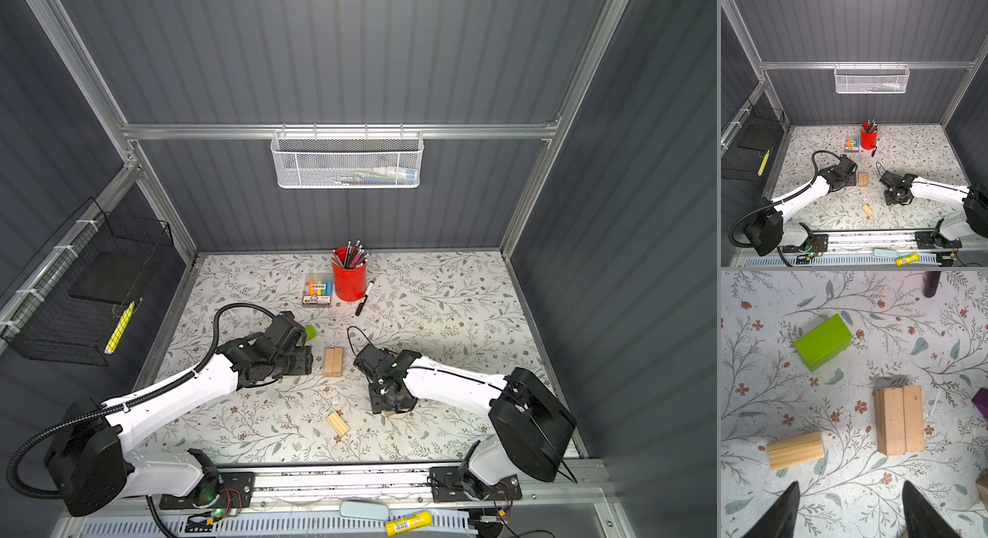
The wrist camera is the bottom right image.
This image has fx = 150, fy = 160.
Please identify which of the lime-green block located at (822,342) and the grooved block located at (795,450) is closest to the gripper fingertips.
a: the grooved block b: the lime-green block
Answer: a
